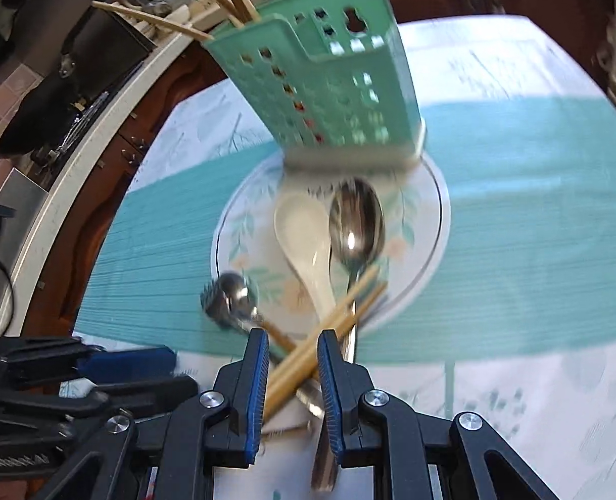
From the camera's viewpoint, the closer of the spot at column 152, row 330 and the spot at column 402, row 328 is the spot at column 402, row 328.
From the camera's viewpoint, the closer of the spot at column 369, row 149 and the spot at column 139, row 196 is the spot at column 369, row 149.
From the camera's viewpoint, the closer of the spot at column 71, row 249 and the spot at column 294, row 336 is the spot at column 294, row 336.
